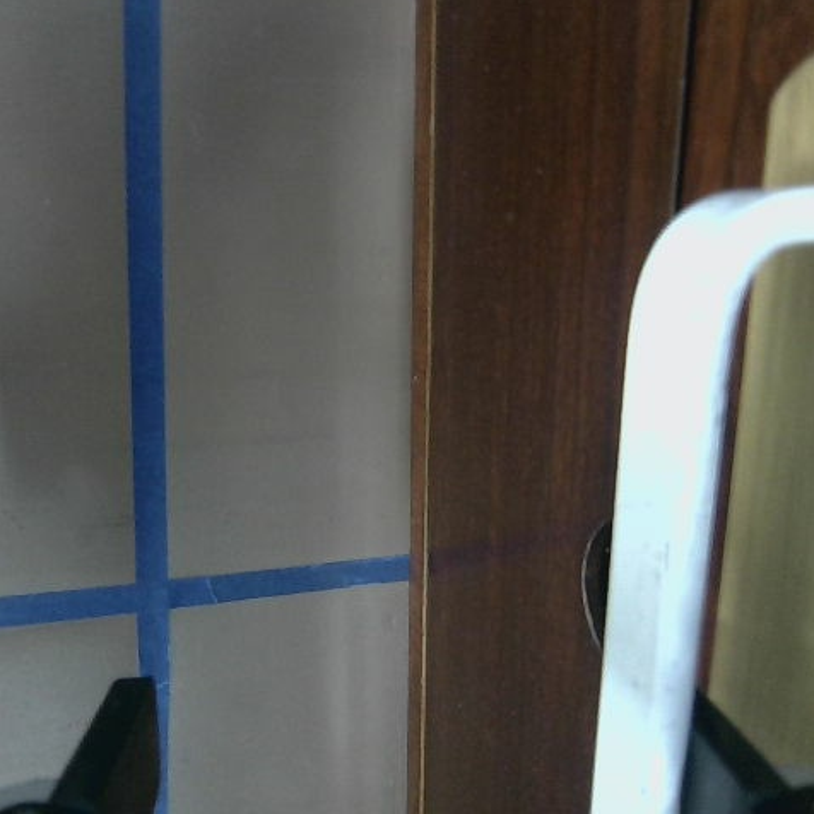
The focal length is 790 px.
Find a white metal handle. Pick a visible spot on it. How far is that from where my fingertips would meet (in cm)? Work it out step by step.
Where the fingertips would meet: at (392, 691), depth ≈ 16.0 cm
White metal handle: at (705, 259), depth ≈ 11.3 cm
Ahead = object depth − fingertip depth = 11.3 − 16.0 = -4.7 cm
Right of the fingertips ≈ 4.1 cm
Down from the fingertips ≈ -7.9 cm
Distance = √(ahead² + right² + down²) = √((-4.7)² + 4.1² + (-7.9)²) = 10.1 cm
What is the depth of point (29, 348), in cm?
22.5
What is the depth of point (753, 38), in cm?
13.2
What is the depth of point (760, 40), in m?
0.131
